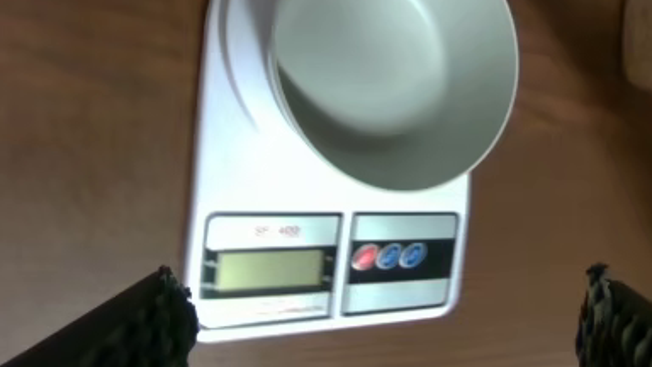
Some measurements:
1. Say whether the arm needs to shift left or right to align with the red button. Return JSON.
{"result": "left"}
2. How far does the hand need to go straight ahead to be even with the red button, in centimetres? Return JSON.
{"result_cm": 15.6}
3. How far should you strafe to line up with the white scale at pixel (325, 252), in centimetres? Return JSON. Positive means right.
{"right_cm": -3.3}
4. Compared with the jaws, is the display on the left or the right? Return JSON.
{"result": "left"}
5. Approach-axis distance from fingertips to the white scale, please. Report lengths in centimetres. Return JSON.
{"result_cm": 15.0}
